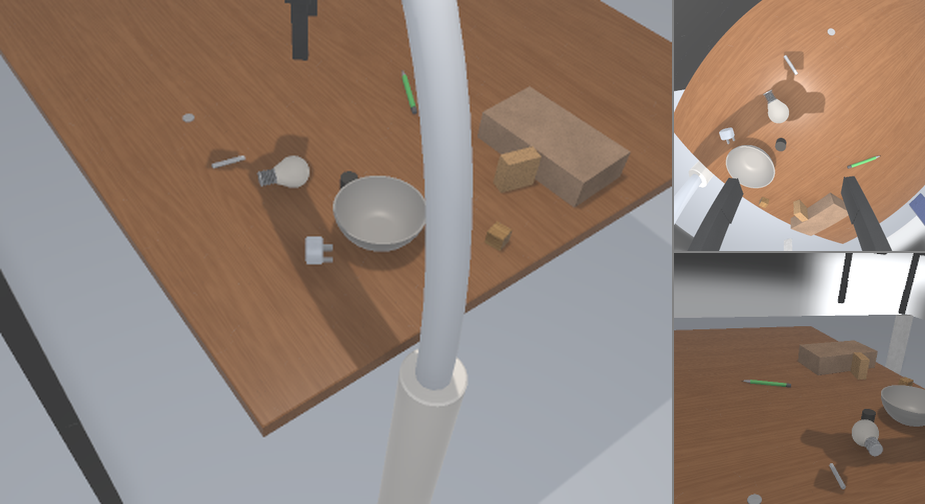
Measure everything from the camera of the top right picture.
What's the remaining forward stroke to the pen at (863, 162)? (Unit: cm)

26.1 cm

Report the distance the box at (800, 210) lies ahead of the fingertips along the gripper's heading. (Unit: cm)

20.7 cm

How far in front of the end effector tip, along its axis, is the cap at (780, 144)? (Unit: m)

0.235 m

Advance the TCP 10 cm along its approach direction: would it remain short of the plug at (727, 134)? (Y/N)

Y

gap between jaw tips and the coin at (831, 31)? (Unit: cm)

36.5 cm

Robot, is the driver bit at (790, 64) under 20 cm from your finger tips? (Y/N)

N

